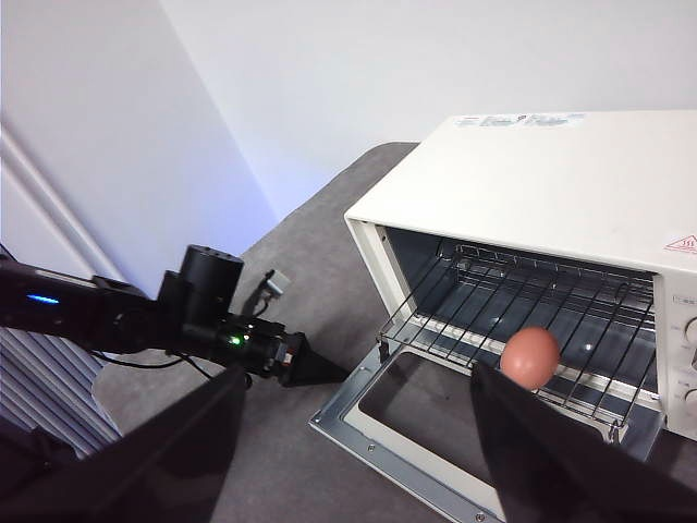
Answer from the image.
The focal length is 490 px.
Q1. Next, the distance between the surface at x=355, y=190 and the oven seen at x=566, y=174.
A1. 59.7 cm

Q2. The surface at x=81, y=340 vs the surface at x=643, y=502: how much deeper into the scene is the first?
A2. 36.3 cm

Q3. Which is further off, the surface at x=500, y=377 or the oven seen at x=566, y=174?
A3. the oven seen at x=566, y=174

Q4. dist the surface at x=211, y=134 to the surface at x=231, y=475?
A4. 114.1 cm

